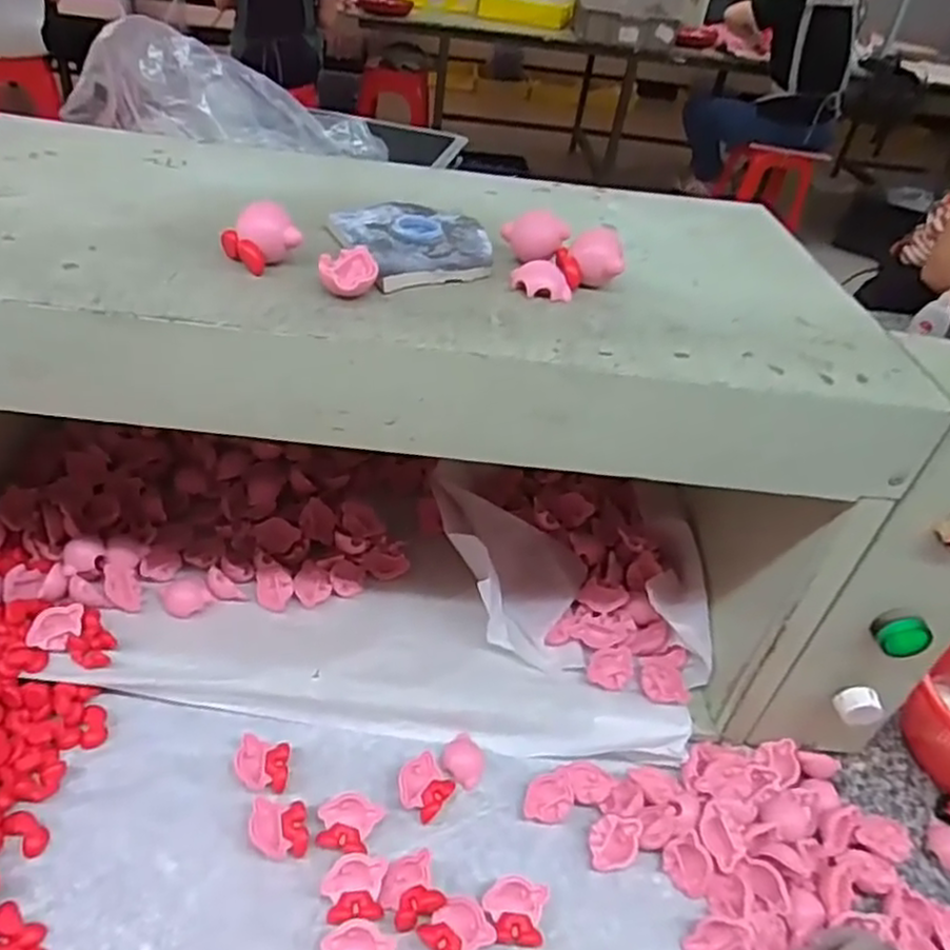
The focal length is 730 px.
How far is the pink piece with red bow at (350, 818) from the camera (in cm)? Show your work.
Edges: (317, 814), (384, 814)
Actual span ≈ 4.1 cm
Apparent span = 384 − 317 = 67 px
Depth = focal length × actual span ÷ apparent span = 730 × 4.1 ÷ 67 = 44.7 cm
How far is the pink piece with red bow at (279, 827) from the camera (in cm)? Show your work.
Edges: (248, 832), (309, 832)
Actual span ≈ 3.7 cm
Apparent span = 309 − 248 = 61 px
Depth = focal length × actual span ÷ apparent span = 730 × 3.7 ÷ 61 = 44.3 cm
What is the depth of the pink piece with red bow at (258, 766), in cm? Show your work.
Edges: (255, 735), (255, 790)
Actual span ≈ 3.6 cm
Apparent span = 790 − 735 = 55 px
Depth = focal length × actual span ÷ apparent span = 730 × 3.6 ÷ 55 = 47.8 cm
